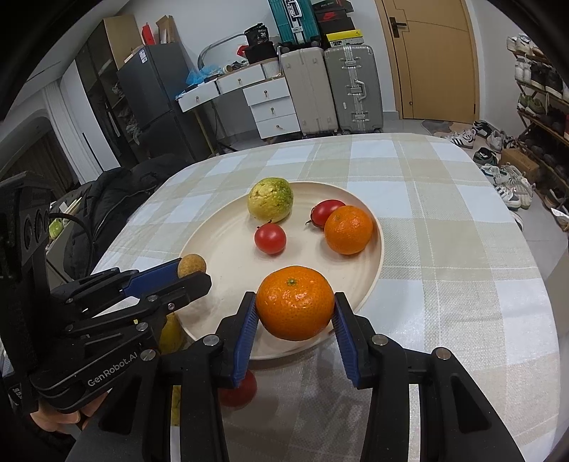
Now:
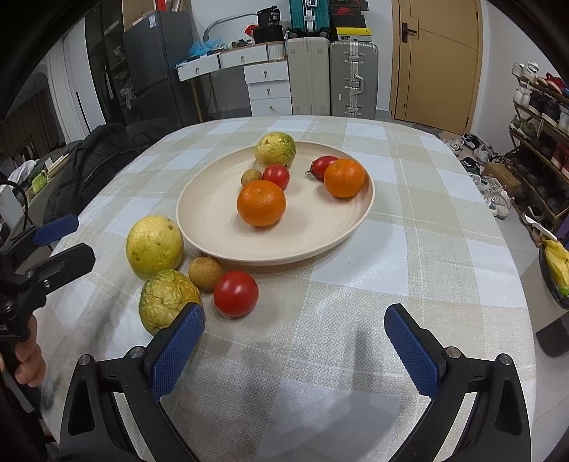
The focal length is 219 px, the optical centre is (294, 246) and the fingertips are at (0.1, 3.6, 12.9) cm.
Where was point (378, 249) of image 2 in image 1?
[391, 317]
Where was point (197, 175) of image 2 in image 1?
[193, 236]
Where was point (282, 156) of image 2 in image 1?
[276, 208]
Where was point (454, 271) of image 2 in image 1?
[479, 330]
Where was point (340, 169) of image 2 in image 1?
[341, 223]
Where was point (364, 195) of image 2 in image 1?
[374, 248]
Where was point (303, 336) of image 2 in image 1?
[305, 422]
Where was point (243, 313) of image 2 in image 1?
[244, 405]
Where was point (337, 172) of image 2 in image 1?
[338, 228]
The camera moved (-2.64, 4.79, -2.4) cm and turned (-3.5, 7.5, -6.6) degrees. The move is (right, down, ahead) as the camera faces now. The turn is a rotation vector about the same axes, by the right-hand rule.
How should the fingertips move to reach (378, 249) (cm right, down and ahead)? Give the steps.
Same point in image 1: (391, 317)
Lens distortion: too large to triangulate
Depth by eye ≈ 17.6 cm
Right of the camera ≈ 7.1 cm
Down from the camera ≈ 0.3 cm
Offset = (right, down, depth) - fingertips = (7.1, 0.3, 17.6) - (0.1, 3.6, 12.9) = (7.0, -3.3, 4.7) cm
Between the fingers? no
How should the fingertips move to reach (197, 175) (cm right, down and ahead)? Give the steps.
Same point in image 1: (193, 236)
Lens distortion: large, but it has little effect on this depth
Corrected for the turn = (193, 236) rotated by (3.5, -7.5, 6.6) degrees = (158, 207)
Shift in x = 158 - 197 = -39 px
Pixels from centre = 158 - 294 = -136 px
Depth = (focal length × move right - pixels from centre × move ahead) / shift = (219 × (-2.64) - (-136) × (-2.4)) / (-39) = (-578.16 - 326.4) / (-39) = -904.56 / (-39) = 23.2 cm
Right of the camera ≈ -11.5 cm
Down from the camera ≈ -8.4 cm
Offset = (right, down, depth) - fingertips = (-11.5, -8.4, 23.2) - (0.1, 3.6, 12.9) = (-11.6, -12.0, 10.3) cm
Between the fingers? no
